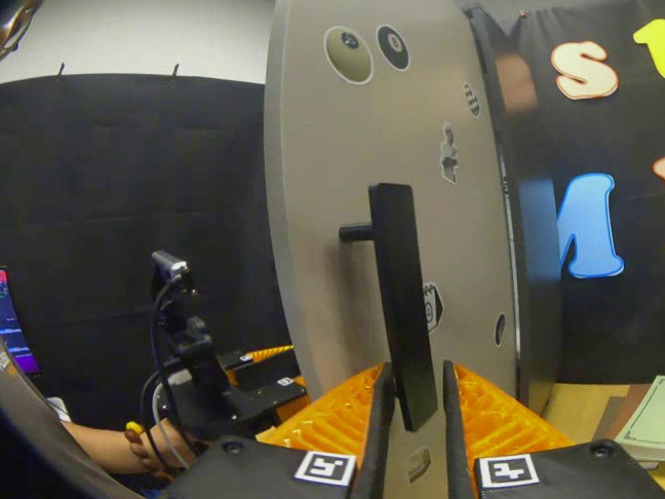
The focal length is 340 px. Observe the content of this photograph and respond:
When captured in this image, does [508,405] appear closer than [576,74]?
Yes

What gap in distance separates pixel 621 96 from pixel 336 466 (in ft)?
3.363

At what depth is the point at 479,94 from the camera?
0.355 m

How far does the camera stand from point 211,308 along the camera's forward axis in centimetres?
108.7

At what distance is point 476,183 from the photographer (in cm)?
31.7

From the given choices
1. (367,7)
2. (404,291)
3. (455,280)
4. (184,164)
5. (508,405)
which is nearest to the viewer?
(508,405)

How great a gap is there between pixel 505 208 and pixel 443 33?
27.3cm

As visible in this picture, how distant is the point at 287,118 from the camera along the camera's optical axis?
135 millimetres

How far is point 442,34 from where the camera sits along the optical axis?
28.5 cm

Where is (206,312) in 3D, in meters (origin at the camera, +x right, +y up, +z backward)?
(-0.448, -0.246, -1.073)

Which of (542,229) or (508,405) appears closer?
(508,405)

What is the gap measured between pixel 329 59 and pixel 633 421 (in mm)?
672

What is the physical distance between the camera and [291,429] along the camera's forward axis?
0.313 feet

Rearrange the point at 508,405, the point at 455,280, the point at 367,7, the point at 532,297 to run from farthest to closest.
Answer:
the point at 532,297, the point at 455,280, the point at 367,7, the point at 508,405

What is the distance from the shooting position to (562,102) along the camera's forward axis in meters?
0.657

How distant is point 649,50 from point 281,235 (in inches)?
43.88

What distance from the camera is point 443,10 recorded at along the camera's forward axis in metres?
0.300

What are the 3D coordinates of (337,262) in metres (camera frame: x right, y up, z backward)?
(0.002, -0.007, -0.155)

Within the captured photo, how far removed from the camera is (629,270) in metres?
0.546

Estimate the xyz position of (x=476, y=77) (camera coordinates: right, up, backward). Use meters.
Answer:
(0.181, 0.267, -0.358)

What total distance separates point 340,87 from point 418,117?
0.091m

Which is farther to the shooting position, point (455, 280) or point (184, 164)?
point (184, 164)

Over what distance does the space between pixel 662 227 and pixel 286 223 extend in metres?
0.851
